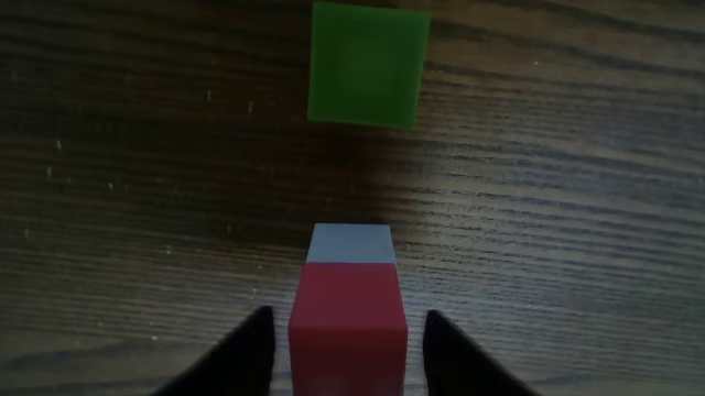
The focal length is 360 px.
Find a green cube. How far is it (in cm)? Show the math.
Pixel: (368, 40)
Opposite edges: (311, 60), (422, 71)
Size in pixels = sqrt((422 - 311)^2 + (71 - 60)^2) = 112 px
Actual size ≈ 2.6 cm
Distance from the camera = focal length * actual size / size in pixels = 360 * 2.6 / 112 = 8.4 cm
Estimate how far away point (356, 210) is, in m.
0.123
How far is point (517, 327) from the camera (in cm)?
13.9
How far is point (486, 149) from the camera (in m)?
0.115
